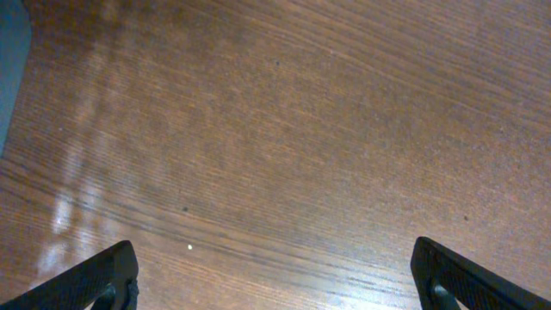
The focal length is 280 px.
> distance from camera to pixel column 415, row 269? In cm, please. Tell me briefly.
9.3 centimetres, roughly.
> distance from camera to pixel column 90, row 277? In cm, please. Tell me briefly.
7.1 centimetres from the camera.
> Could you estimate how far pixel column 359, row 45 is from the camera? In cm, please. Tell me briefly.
I'd estimate 20.5 centimetres.
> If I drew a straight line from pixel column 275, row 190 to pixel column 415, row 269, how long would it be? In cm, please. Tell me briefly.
Close to 12.5 centimetres.
